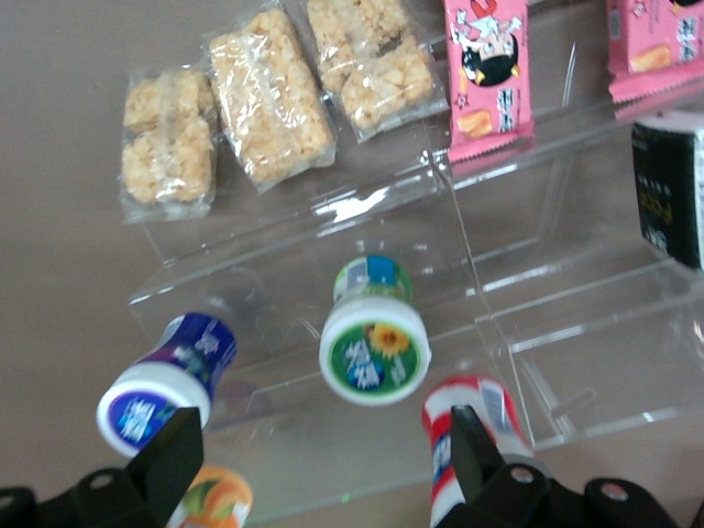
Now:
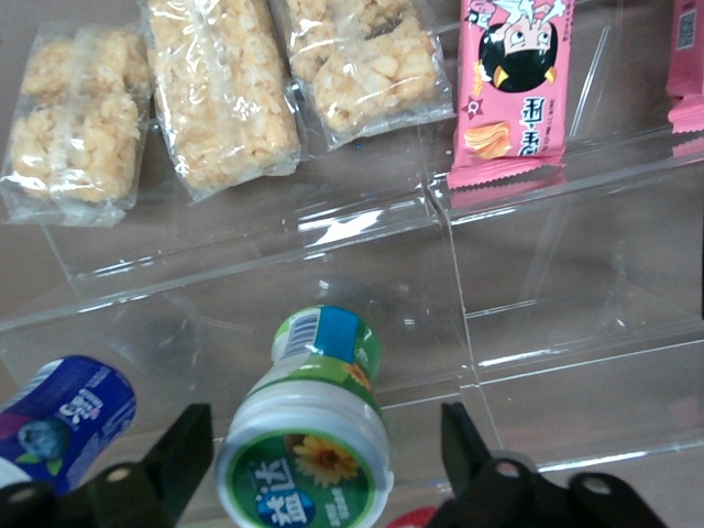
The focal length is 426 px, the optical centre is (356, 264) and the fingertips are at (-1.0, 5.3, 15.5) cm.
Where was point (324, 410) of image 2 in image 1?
[384, 308]
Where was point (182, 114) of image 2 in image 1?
[243, 128]
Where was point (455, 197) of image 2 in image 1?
[455, 167]
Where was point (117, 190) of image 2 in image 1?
[203, 190]
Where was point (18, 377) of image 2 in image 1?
[150, 335]
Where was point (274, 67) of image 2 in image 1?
[310, 85]
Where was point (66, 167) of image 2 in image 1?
[166, 177]
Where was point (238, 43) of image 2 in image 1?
[283, 71]
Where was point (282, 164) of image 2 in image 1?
[324, 157]
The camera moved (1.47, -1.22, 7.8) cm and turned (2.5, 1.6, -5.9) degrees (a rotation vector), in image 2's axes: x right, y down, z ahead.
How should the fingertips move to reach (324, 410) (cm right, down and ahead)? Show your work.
In image 1: (384, 308)
Lens distortion: small
Without the rotation = (384, 308) rotated by (-2.5, -1.6, 5.9) degrees = (367, 329)
Parallax in y = 329 - 410 = -81 px
Pixels from centre = 329 - 264 = 65 px
Depth = (focal length · move down - pixels from centre · move ahead) / parallax = (426 · (-1.22) - 65 · 7.8) / (-81) = (-519.72 - 507) / (-81) = -1026.72 / (-81) = 12.7 cm
Right of the camera = (x - centre x) · depth / focal length = (324 - 356) · 12.7 / 426 = -1.0 cm
Down from the camera = (y - centre y) · depth / focal length = (410 - 264) · 12.7 / 426 = 4.4 cm
Offset = (right, down, depth) - fingertips = (-1.0, 4.4, 12.7) - (-1.0, 5.3, 15.5) = (0.0, -0.9, -2.8) cm
Between the fingers? maybe
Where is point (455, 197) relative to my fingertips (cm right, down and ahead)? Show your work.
In image 1: (455, 167)
Lens distortion: small
Without the rotation = (455, 167) rotated by (-2.5, -1.6, 5.9) degrees = (450, 197)
Parallax in x = 450 - 455 = -5 px, too small to triangulate
Depth ≈ 22.3 cm
Right of the camera = (x - centre x) · depth / focal length = (455 - 356) · 22.3 / 426 = 5.2 cm
Down from the camera = (y - centre y) · depth / focal length = (197 - 264) · 22.3 / 426 = -3.5 cm
Offset = (right, down, depth) - fingertips = (5.2, -3.5, 22.3) - (-1.0, 5.3, 15.5) = (6.2, -8.8, 6.8) cm
Between the fingers? no
